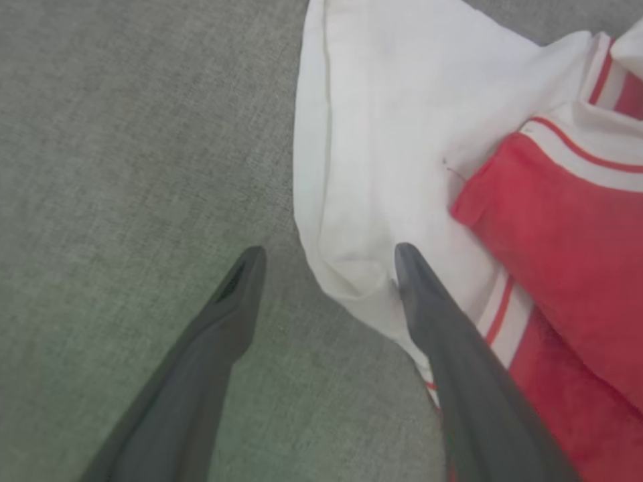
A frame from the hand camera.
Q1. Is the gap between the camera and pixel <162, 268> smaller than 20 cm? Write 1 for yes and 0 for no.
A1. 1

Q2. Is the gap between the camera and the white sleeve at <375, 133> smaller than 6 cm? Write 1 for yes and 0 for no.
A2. 0

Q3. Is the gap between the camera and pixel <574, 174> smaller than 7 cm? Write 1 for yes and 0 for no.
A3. 0

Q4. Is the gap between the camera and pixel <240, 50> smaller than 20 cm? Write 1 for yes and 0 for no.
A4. 1

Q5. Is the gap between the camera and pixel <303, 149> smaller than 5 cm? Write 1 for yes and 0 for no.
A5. 0

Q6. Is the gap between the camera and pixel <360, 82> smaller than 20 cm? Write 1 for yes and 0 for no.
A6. 1

